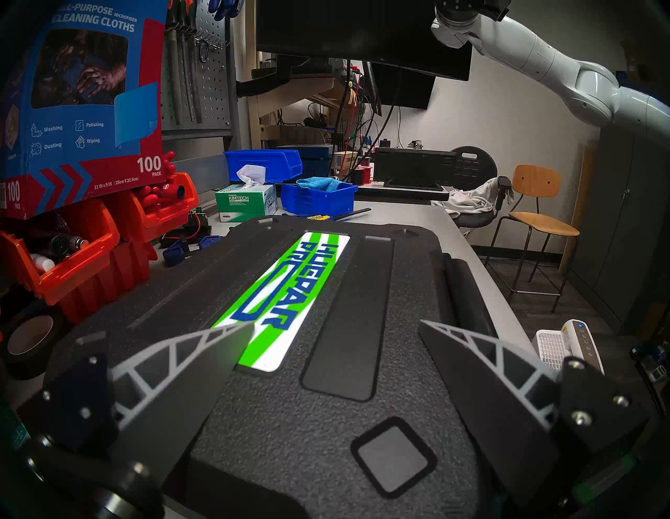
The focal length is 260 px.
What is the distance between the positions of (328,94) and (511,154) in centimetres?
189.5

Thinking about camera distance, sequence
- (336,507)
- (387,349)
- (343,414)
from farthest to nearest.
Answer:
1. (387,349)
2. (343,414)
3. (336,507)

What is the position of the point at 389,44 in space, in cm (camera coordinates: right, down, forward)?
(13.1, -52.1, 54.1)

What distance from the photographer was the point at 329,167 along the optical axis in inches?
36.11

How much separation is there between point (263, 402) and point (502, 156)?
2.694m

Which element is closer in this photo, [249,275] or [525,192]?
[249,275]

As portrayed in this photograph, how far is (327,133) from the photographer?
1252mm

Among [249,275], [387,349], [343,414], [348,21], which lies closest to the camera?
[343,414]

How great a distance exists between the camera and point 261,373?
96 millimetres

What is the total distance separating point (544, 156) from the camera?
200.3 cm

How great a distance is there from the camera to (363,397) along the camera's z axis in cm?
8.8

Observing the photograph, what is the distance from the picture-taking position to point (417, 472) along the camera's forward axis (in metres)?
0.063

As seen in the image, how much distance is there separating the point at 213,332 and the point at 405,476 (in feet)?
0.253

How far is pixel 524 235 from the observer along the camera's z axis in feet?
7.450

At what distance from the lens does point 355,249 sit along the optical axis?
19.6cm

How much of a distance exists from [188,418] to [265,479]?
2.9 cm

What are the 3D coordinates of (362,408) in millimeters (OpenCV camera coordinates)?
(10, 51, 84)

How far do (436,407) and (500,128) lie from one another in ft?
8.722

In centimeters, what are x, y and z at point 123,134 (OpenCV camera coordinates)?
(-21.9, -13.1, 22.2)

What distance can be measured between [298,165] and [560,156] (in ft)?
8.585

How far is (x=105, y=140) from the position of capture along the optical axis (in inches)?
7.96

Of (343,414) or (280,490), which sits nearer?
(280,490)

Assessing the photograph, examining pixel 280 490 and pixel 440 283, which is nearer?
pixel 280 490
